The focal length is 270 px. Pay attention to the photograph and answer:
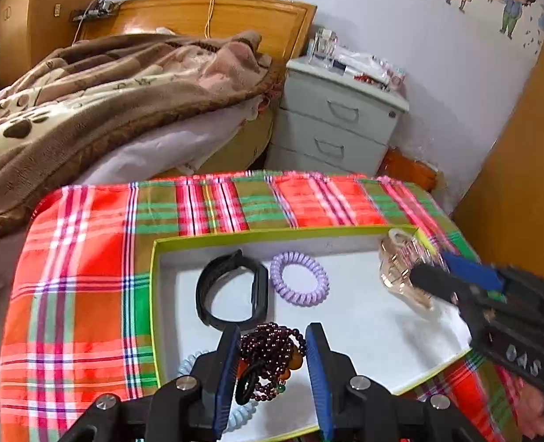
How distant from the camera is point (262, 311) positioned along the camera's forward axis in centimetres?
18.1

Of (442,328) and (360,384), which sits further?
(442,328)

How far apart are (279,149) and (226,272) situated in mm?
773

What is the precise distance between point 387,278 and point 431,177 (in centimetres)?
103.9

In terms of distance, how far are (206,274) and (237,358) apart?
0.108 m

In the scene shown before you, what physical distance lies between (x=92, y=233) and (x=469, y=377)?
1.289 ft

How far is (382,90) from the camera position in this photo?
759mm

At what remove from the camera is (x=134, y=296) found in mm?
184

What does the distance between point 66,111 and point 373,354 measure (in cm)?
75.0

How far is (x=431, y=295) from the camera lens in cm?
13.8

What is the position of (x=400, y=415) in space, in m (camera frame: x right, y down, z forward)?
(0.038, 0.054, 0.056)

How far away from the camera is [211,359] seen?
0.269 ft

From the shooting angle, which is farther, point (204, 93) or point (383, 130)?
point (383, 130)

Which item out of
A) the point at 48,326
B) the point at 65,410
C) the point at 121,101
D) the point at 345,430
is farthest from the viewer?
the point at 121,101

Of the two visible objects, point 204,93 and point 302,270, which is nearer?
point 302,270

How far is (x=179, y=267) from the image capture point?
0.681 feet

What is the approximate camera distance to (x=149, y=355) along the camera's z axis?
0.154 m

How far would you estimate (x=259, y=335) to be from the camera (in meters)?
0.110

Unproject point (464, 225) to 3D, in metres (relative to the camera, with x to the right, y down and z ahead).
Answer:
(0.997, -0.014, 1.157)

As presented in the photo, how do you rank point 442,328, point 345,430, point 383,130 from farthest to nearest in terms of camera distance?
point 383,130 → point 442,328 → point 345,430

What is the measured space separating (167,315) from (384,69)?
109.3 centimetres

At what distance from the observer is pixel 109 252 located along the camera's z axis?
202 mm

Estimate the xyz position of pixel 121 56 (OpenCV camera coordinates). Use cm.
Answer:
(-60.3, -70.6, 84.0)
